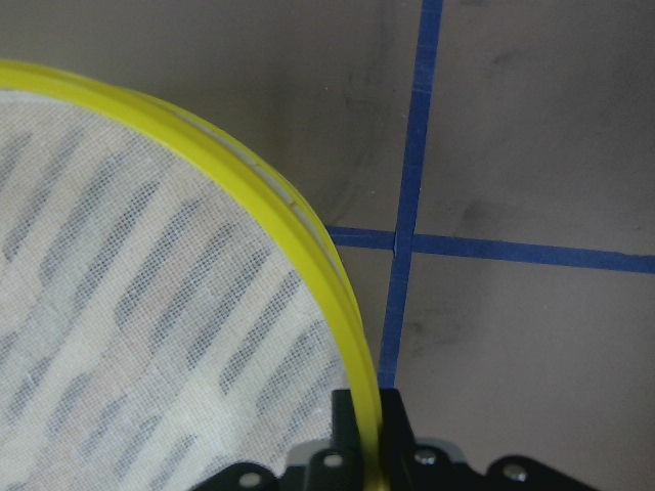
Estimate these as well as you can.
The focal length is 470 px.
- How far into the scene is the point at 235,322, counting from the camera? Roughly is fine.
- 157 millimeters.
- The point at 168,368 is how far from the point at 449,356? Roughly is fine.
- 161 millimeters.
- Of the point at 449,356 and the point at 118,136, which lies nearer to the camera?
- The point at 118,136.
